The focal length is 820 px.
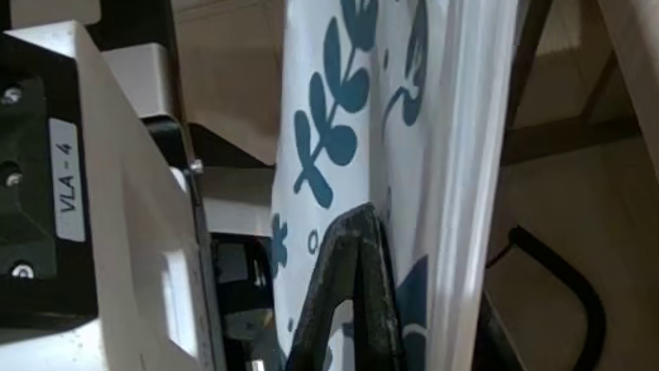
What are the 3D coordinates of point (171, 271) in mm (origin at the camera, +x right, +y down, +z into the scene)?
(-90, 49, 461)

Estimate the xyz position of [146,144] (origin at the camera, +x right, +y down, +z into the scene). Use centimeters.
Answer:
(-8.9, -2.0, 39.8)

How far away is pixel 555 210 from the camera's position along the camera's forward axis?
3.659 feet

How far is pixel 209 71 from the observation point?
1.279 m

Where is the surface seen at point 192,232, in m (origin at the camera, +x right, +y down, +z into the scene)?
(-0.086, 0.029, 0.511)

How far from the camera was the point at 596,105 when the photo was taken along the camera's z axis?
1148 millimetres

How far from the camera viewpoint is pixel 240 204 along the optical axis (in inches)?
34.66

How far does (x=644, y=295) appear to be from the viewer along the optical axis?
3.489 ft

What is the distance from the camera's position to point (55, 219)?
253 mm

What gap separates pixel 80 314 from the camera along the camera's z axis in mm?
248

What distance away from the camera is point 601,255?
108.7 cm

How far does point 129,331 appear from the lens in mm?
288
